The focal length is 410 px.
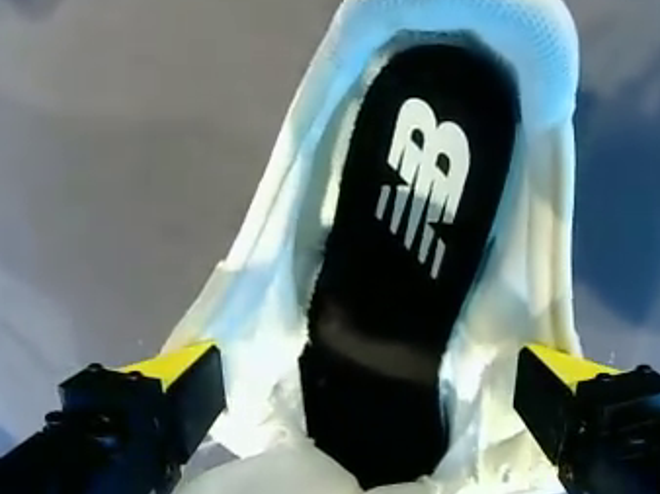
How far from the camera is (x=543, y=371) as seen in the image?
8.7 centimetres

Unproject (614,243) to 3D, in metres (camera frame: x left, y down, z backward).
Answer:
(-0.141, 0.002, -0.170)

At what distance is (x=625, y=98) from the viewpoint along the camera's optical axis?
14.9 cm

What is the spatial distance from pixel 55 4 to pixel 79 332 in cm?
20.5

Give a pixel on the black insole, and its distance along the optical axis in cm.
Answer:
[403, 237], 14.4 cm

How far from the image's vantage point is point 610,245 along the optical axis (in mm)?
171

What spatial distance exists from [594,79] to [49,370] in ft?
1.283

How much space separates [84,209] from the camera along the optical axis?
0.673 ft

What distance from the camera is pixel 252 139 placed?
0.180 metres

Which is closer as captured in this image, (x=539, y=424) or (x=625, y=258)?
(x=539, y=424)

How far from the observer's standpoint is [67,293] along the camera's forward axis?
225mm

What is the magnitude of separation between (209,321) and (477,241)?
0.294ft

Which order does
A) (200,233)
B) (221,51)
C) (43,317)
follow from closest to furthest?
1. (221,51)
2. (200,233)
3. (43,317)

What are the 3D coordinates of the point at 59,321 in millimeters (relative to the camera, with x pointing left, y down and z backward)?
(184, 55, -233)

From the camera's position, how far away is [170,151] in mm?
188

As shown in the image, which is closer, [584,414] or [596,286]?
[584,414]

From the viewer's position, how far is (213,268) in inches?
7.96

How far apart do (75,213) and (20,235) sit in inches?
2.48
